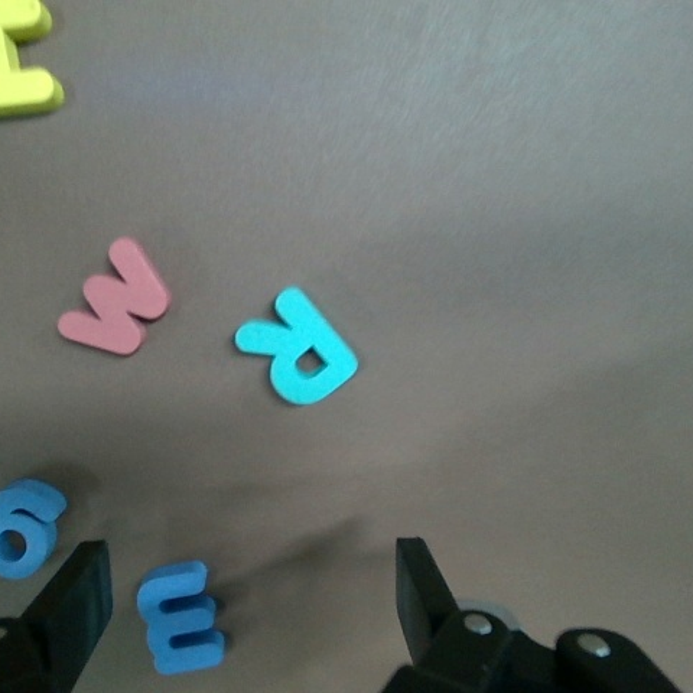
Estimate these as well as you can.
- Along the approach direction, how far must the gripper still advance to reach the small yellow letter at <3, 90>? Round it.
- 0.01m.
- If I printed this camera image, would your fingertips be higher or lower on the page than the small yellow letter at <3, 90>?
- Lower.
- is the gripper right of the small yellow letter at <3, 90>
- Yes.
